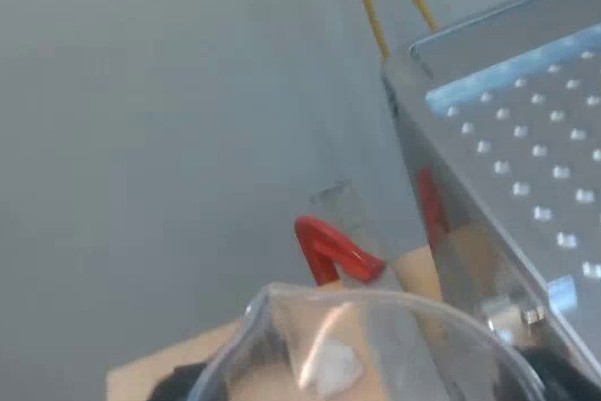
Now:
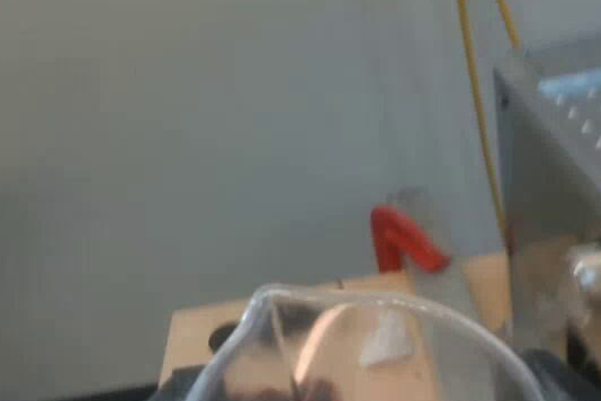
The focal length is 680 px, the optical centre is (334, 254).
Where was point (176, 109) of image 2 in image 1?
[79, 144]
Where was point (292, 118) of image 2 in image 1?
[204, 131]
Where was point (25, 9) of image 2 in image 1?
out of view
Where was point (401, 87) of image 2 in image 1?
[309, 79]
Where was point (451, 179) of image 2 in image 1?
[380, 161]
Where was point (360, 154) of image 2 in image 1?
[283, 154]
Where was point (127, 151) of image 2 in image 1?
[38, 196]
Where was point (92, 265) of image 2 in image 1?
[29, 318]
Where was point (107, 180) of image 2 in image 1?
[24, 230]
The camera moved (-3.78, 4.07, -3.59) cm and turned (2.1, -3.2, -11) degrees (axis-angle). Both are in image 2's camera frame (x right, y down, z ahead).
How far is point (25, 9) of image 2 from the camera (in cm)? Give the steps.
Same point in image 1: out of view, so can't triangulate
Depth ≈ 100.8 cm
